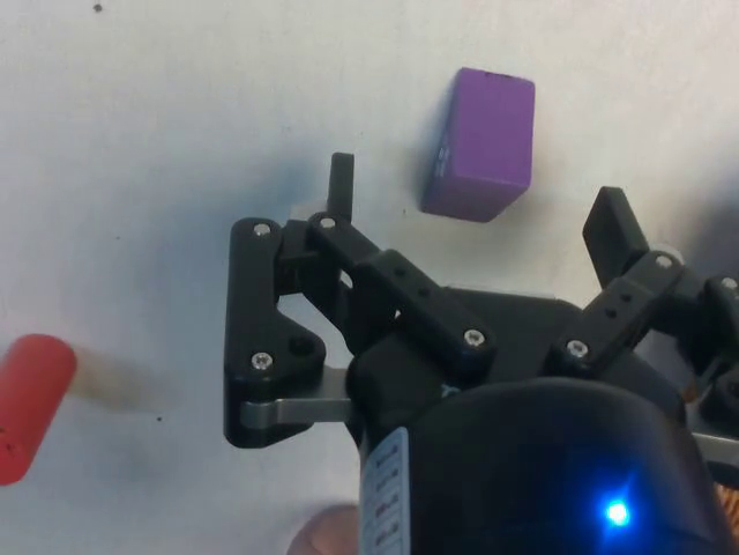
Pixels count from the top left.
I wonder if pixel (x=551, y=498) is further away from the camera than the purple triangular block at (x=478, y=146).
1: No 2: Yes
1
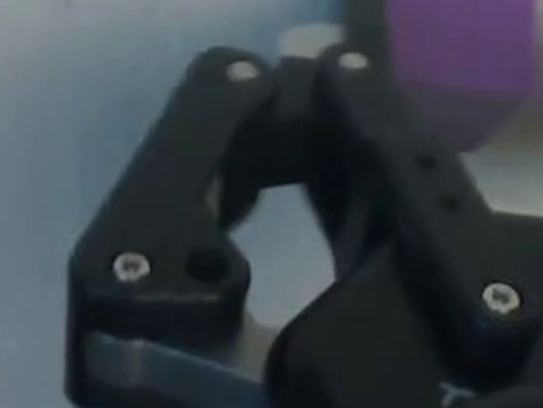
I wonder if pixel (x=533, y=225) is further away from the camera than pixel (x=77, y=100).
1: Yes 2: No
2
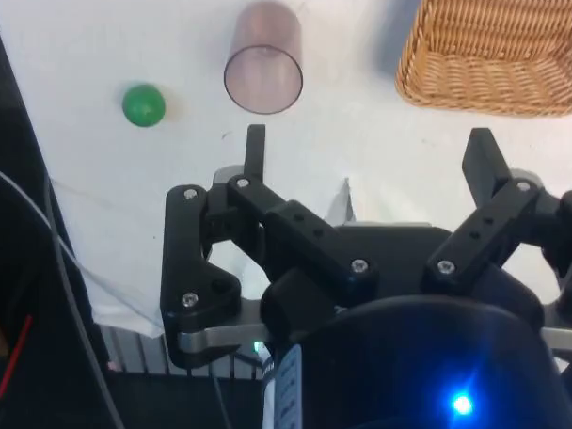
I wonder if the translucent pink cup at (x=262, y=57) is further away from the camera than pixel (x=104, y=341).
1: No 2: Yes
1
